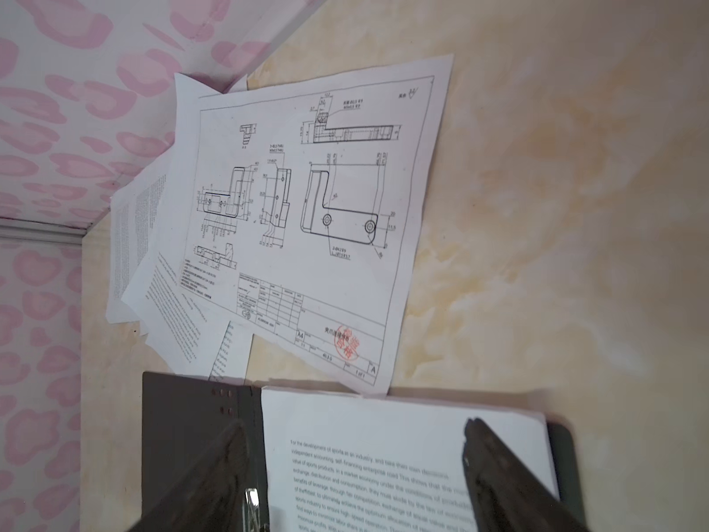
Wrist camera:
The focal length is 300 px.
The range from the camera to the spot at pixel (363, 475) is 19.9 centimeters.
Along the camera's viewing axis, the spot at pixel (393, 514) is 18.5 centimeters out.
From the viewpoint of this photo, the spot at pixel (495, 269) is 16.0 centimeters away.
